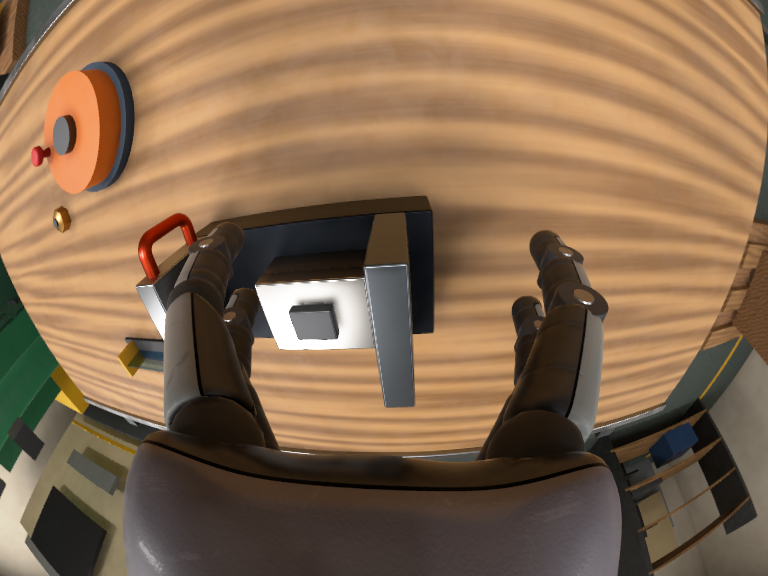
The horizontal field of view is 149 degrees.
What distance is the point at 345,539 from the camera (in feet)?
0.07

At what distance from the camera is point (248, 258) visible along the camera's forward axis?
10.25 inches

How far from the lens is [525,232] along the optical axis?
28.6cm

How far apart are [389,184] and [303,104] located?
0.370ft

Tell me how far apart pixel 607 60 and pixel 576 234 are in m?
0.20

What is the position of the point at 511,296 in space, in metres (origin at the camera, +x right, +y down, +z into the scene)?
(0.151, 0.010, 0.330)

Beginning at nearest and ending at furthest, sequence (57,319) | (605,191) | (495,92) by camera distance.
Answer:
(495,92) < (605,191) < (57,319)

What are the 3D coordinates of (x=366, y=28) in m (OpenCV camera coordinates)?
(-0.015, -0.227, 0.189)

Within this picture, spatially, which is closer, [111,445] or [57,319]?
[57,319]

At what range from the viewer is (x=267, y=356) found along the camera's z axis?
1.321ft

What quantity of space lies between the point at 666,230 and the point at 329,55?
45.0 cm

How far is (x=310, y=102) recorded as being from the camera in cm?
22.8

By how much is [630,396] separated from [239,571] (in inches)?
28.58

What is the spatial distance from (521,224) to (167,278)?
1.088 ft

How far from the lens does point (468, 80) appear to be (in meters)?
0.21

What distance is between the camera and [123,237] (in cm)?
30.4

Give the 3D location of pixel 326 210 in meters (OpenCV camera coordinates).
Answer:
(-0.052, -0.070, 0.258)

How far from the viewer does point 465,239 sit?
29.5cm

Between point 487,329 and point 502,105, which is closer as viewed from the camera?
point 502,105

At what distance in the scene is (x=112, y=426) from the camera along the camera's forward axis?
2206 millimetres

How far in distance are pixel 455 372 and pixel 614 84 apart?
16.38 inches

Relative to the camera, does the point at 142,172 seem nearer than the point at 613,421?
Yes

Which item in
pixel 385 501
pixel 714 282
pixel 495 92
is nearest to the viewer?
pixel 385 501
